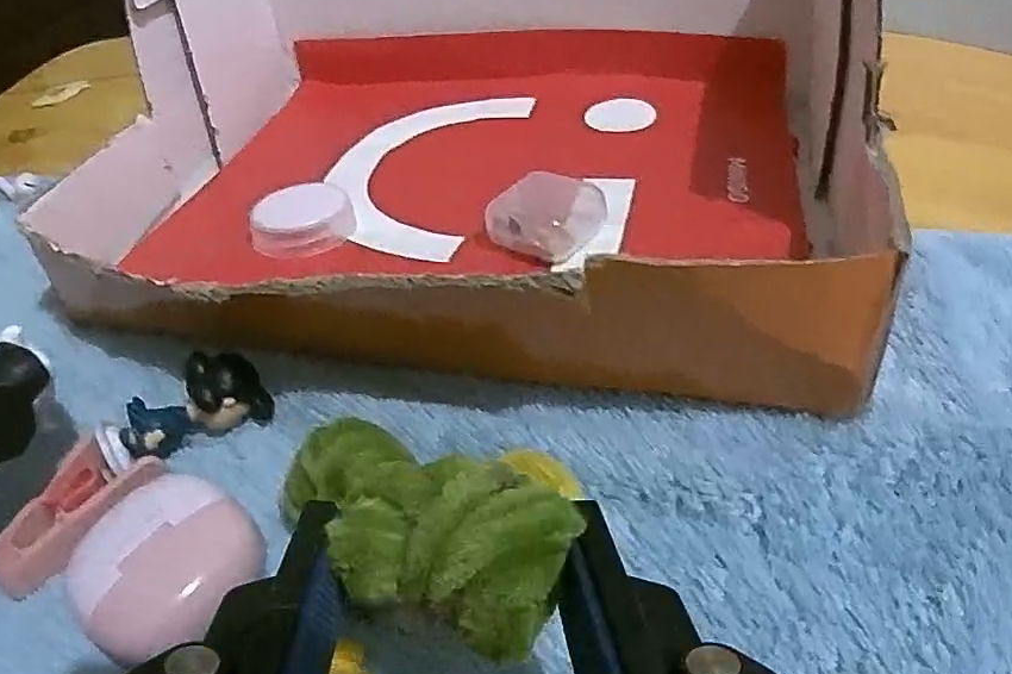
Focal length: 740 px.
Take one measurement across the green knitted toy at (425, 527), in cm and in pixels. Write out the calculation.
True size ≈ 2.5 cm
Edges: (397, 606), (451, 456)
Size in the image = √((451 − 397)² + (606 − 456)²) = 159 px
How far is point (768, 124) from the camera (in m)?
0.291
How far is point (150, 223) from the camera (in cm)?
30.3
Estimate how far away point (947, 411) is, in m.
0.171
